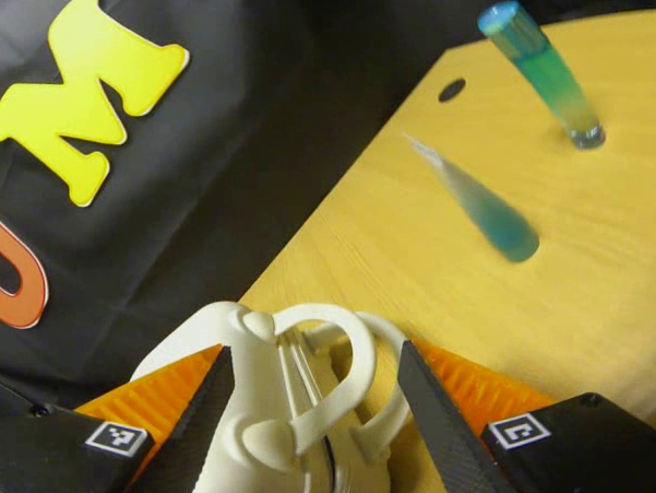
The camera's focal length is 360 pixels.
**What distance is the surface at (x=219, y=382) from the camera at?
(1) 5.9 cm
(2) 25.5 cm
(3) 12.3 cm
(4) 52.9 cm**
3

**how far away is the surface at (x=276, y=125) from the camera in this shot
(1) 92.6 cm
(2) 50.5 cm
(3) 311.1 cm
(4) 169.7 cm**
2

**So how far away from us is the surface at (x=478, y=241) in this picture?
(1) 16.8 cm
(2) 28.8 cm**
2

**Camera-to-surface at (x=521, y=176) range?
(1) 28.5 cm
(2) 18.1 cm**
1

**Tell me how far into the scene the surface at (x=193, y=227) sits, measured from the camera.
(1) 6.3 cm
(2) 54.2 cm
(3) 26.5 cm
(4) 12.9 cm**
2

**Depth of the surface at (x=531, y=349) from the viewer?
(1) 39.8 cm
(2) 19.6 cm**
2

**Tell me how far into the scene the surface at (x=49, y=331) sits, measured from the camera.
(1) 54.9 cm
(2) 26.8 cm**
1

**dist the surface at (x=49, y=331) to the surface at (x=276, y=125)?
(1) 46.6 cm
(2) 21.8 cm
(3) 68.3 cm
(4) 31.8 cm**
3

